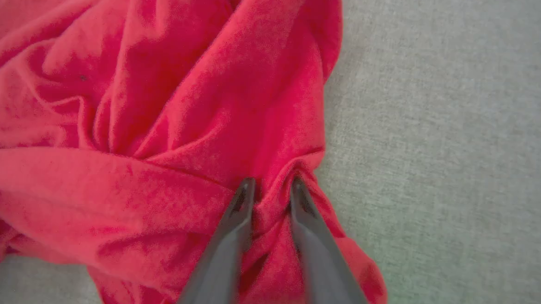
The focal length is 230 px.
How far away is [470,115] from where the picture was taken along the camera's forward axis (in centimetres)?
11.4

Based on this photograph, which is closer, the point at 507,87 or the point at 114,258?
the point at 114,258

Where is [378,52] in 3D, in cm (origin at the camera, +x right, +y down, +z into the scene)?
(6.0, -5.5, 13.0)

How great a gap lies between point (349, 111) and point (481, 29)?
0.324 feet

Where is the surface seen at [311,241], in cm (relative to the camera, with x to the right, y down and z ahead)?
(1.3, 2.7, 6.7)

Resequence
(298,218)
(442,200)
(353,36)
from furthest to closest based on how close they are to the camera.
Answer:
1. (353,36)
2. (442,200)
3. (298,218)

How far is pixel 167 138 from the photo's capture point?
98mm

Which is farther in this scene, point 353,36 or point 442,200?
point 353,36

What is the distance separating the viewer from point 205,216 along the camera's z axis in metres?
0.088

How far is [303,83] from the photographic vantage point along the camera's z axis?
0.355 ft

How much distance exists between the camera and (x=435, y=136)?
112mm

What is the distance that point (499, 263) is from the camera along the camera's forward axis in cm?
9.0

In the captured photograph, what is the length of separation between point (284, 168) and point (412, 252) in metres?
0.069

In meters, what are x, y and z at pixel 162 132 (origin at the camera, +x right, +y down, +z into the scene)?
(-0.046, -0.008, 0.098)

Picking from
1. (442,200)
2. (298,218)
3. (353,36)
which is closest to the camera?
(298,218)

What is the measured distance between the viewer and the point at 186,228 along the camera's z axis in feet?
0.276

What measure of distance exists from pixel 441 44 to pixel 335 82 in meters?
0.066

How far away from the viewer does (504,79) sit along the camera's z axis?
0.119m

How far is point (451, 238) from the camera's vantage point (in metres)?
0.096

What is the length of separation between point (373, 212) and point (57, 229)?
0.133 metres

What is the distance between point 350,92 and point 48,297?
18.4cm

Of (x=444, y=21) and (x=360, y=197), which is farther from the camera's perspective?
(x=444, y=21)

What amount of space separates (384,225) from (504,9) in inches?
6.22
